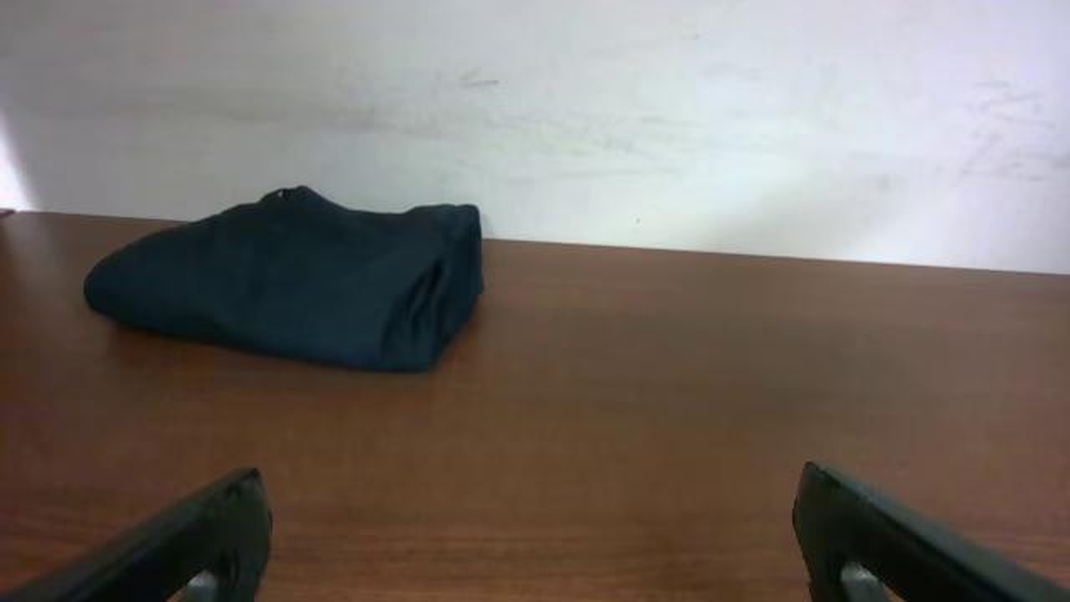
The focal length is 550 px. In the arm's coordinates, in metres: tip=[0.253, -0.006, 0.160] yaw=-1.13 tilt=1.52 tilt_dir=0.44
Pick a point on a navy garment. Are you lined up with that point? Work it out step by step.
Navy garment: pixel (303, 278)
Going straight down, the gripper lands: below the picture
Offset right in the picture ≈ -0.174 m
Offset up in the picture ≈ 0.309 m
Picture right, in the arm's axes = (cos(yaw), sin(yaw)) = (cos(-1.13), sin(-1.13)) = (0.427, -0.904)
Picture up, in the arm's axes = (-sin(yaw), cos(yaw)) = (0.904, 0.427)
Move = offset right × picture right + offset up × picture up = -0.174 × (0.427, -0.904) + 0.309 × (0.904, 0.427) = (0.205, 0.289) m
New position = tip + move = (0.253, -0.006) + (0.205, 0.289) = (0.458, 0.283) m
Distance to move = √(0.205² + 0.289²) = 0.354 m
Lined up (within 0.02 m)? 0.354 ≥ 0.02, so no
